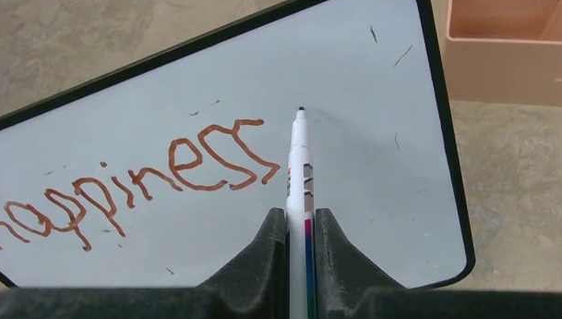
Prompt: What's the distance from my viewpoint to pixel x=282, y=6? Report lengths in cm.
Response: 17.4

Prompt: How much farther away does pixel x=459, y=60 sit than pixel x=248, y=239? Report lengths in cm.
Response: 3.8

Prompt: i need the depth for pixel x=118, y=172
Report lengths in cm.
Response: 22.4

